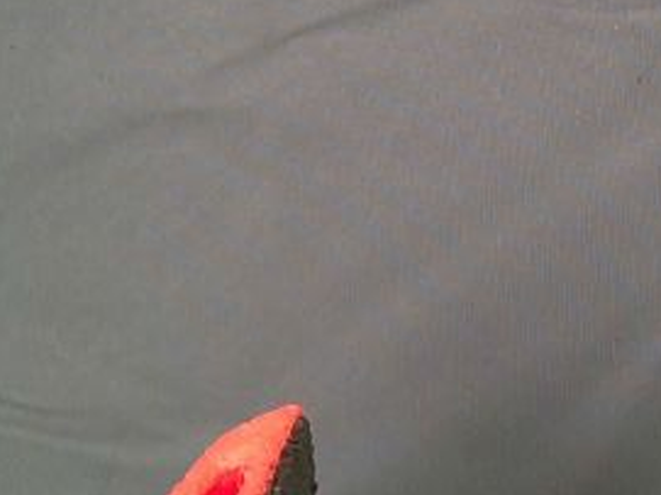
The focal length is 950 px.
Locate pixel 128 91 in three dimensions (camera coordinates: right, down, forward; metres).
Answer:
(-0.055, -0.043, 0.271)

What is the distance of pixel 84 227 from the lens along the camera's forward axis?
0.918ft

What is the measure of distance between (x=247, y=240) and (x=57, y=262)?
2.14 inches

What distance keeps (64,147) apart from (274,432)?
0.204 meters

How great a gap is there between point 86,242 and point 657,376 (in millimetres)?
166

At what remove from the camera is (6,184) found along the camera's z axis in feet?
0.923

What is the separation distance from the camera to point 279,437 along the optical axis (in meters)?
0.089

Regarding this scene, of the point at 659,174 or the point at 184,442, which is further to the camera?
the point at 184,442

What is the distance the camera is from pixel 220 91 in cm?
26.7

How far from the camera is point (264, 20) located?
261 mm

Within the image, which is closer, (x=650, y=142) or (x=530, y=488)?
(x=650, y=142)

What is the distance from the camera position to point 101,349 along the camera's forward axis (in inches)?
11.22

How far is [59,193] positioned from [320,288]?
7.7 centimetres

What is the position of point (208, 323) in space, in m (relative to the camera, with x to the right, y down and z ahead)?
(-0.033, 0.021, 0.279)

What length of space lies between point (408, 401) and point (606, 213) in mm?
78

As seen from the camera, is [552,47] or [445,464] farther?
[445,464]

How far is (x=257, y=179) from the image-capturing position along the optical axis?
269mm

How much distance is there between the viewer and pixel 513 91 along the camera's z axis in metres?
0.253

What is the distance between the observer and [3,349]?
29.0 cm

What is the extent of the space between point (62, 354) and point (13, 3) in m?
0.099

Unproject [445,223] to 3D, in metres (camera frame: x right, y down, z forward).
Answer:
(0.032, -0.007, 0.263)
